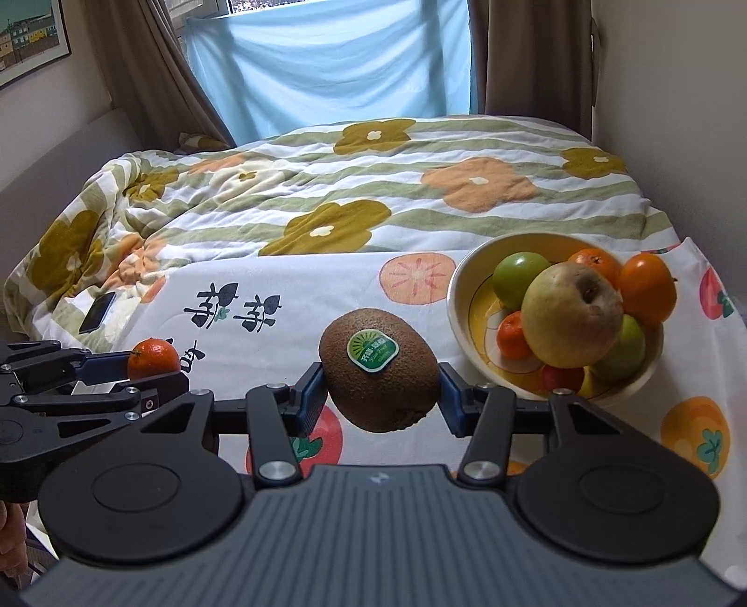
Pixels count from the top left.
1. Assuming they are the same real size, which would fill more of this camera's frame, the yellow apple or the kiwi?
the kiwi
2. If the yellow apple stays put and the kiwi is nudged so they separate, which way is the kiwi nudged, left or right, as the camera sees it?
left
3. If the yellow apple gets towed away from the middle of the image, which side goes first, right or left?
right
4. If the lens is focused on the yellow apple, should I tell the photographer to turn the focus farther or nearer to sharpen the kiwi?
nearer
